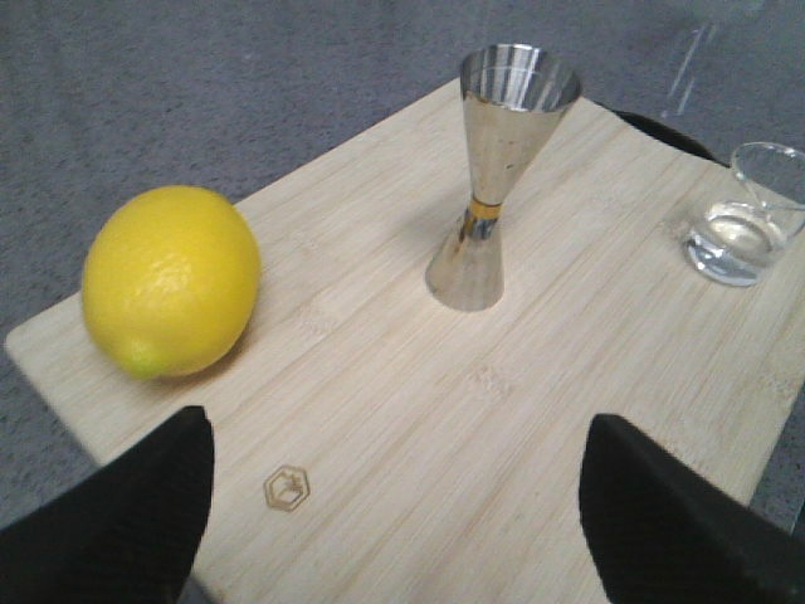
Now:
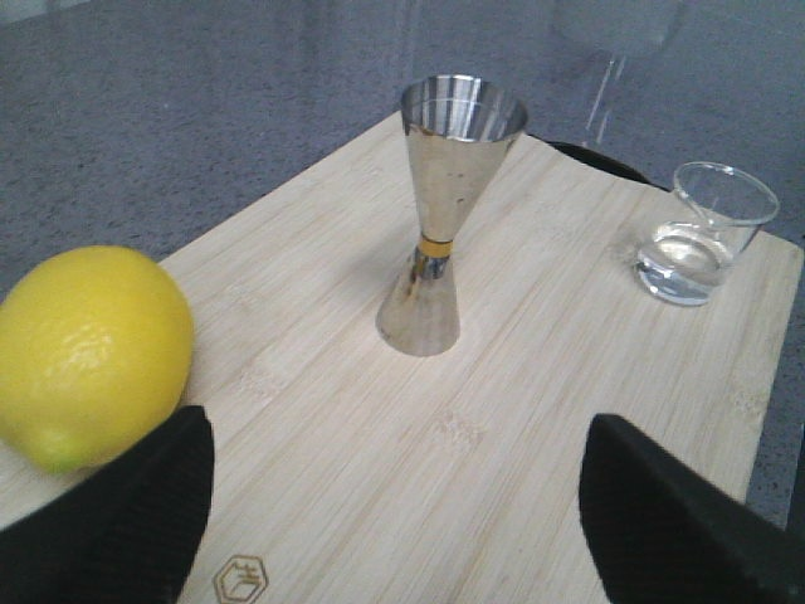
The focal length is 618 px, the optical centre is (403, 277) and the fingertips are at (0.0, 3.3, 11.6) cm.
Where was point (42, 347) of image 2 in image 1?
[133, 270]
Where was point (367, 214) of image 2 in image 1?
[427, 173]
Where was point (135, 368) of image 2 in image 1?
[209, 295]
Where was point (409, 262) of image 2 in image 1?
[459, 222]
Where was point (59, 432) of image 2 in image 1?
[145, 343]
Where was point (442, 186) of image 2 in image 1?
[494, 151]
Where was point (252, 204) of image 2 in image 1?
[319, 156]
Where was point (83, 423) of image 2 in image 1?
[165, 337]
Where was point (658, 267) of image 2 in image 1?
[709, 245]
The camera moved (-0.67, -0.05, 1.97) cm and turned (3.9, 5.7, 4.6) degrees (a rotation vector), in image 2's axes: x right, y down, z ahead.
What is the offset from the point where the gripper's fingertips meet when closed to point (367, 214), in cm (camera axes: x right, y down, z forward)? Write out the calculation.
In image 1: (427, 173)
Lens distortion: small
Without the rotation = (427, 173) rotated by (-3.9, -5.7, -4.6) degrees = (359, 217)
Parallax in x = 359 - 367 = -8 px, too small to triangulate
Estimated depth ≈ 35.9 cm
Right of the camera = (x - centre x) × depth / focal length = (367 - 403) × 35.9 / 618 = -2.1 cm
Down from the camera = (y - centre y) × depth / focal length = (214 - 277) × 35.9 / 618 = -3.7 cm
From the fingertips = (right, down, depth) - fingertips = (-2.1, -3.7, 35.9) - (0.0, 3.3, 11.6) = (-2.1, -7.0, 24.3) cm
Between the fingers? no
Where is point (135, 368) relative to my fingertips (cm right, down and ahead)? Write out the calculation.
In image 1: (209, 295)
Lens distortion: small, but there's too little parallax to triangulate reliably
Estimated depth ≈ 20.4 cm
Right of the camera = (x - centre x) × depth / focal length = (135 - 403) × 20.4 / 618 = -8.8 cm
Down from the camera = (y - centre y) × depth / focal length = (368 - 277) × 20.4 / 618 = 3.0 cm
From the fingertips = (right, down, depth) - fingertips = (-8.8, 3.0, 20.4) - (0.0, 3.3, 11.6) = (-8.8, -0.3, 8.8) cm
Between the fingers? no
